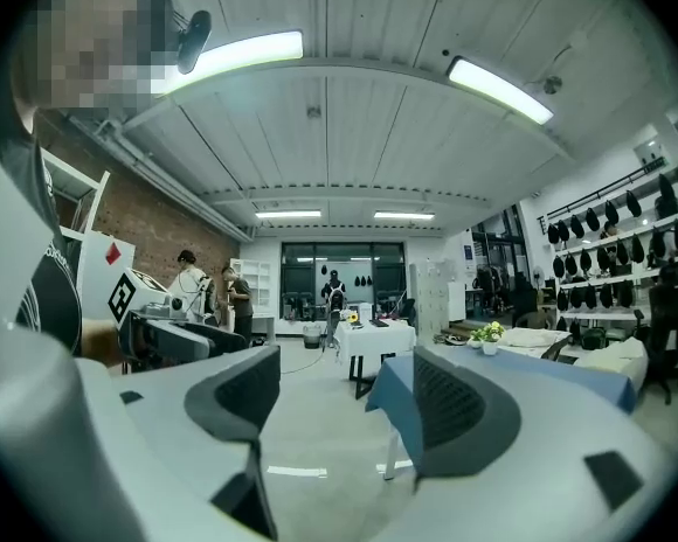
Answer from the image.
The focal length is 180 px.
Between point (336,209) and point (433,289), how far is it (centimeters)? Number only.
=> 299.4
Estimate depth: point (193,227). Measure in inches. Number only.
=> 103.0
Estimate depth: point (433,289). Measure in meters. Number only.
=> 4.030
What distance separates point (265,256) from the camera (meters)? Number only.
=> 4.434
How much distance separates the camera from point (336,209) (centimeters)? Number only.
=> 358.8
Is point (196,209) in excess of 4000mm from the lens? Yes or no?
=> no
